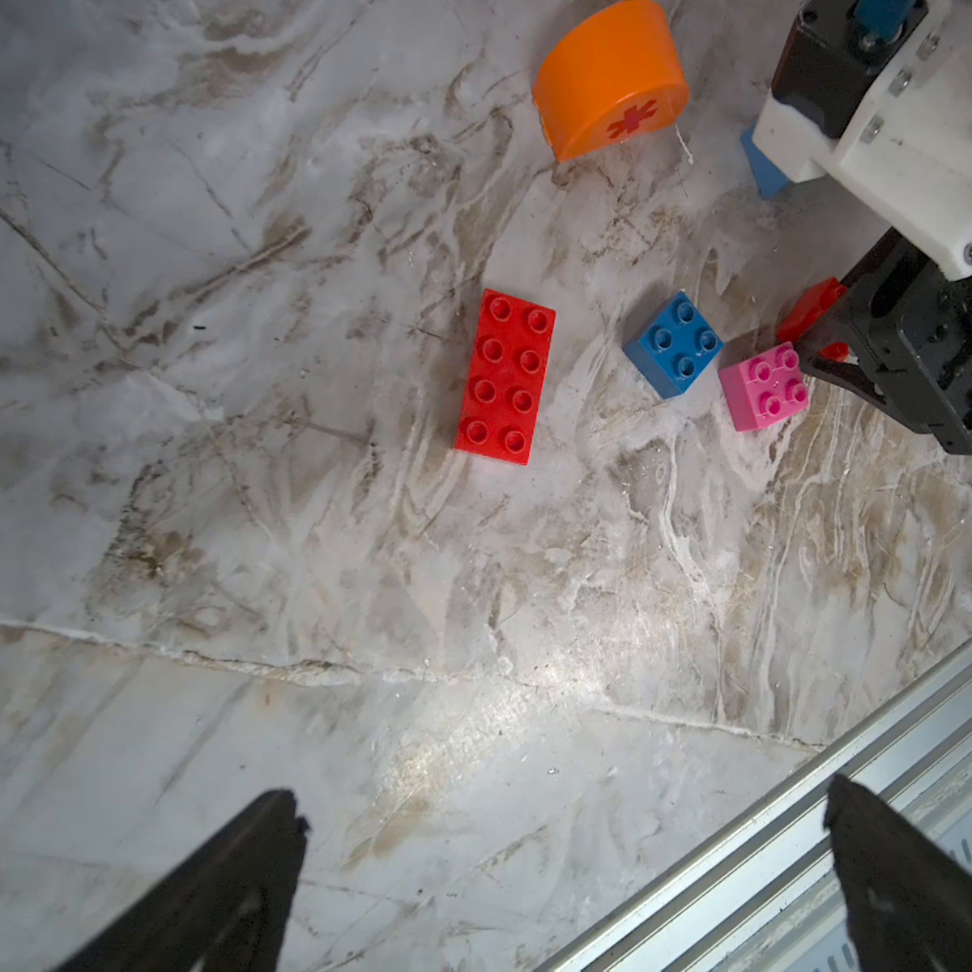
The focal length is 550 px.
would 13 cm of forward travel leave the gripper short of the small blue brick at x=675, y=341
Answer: yes
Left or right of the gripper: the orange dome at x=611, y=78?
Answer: right
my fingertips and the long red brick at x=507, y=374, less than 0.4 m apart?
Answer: yes
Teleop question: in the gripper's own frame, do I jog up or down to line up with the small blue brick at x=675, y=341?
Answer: up
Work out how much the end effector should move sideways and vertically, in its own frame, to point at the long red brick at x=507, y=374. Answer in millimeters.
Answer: left 24 / up 30
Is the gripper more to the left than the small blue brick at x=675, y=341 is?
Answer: yes
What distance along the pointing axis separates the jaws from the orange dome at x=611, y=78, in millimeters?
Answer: 208
